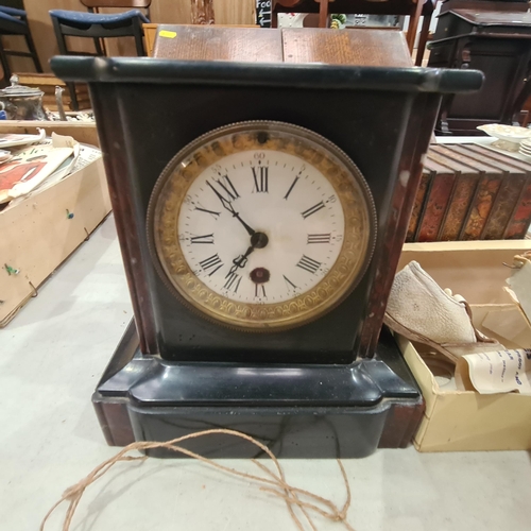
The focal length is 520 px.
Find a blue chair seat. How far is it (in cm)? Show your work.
Pixel: (97, 17)
Endpoints: (50, 15), (149, 20)
Size in pixels = sqrt((149 - 50)**2 + (20 - 15)**2) = 99 px
Physical size ~ 43.0 cm
Distance from the camera = focal length * physical size / size in pixels = 520 * 43.0 / 99 = 225.9 cm
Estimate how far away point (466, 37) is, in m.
2.165
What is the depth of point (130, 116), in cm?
53.3
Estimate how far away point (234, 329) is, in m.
0.652
